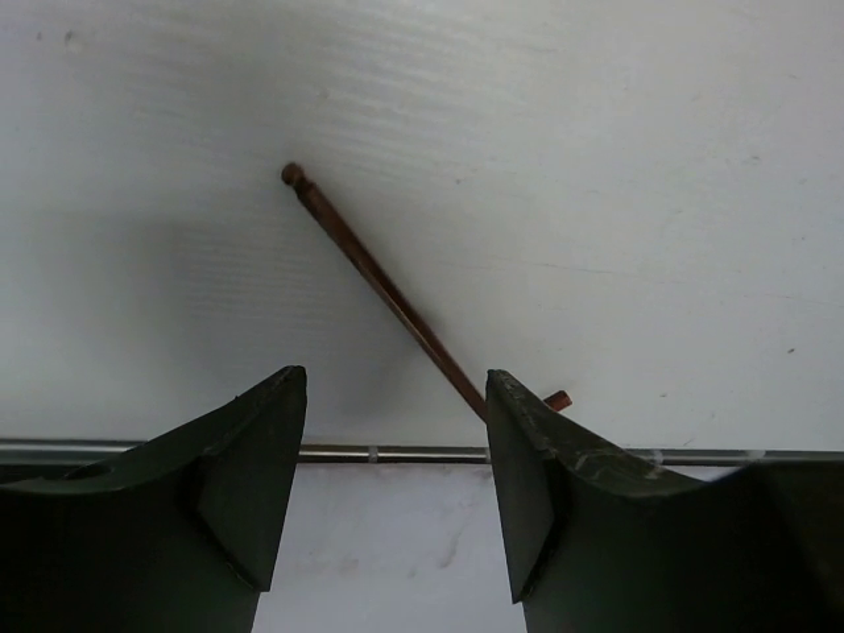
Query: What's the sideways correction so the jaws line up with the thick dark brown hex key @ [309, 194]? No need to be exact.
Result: 2 cm left.
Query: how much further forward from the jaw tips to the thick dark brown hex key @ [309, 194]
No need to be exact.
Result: 4 cm.
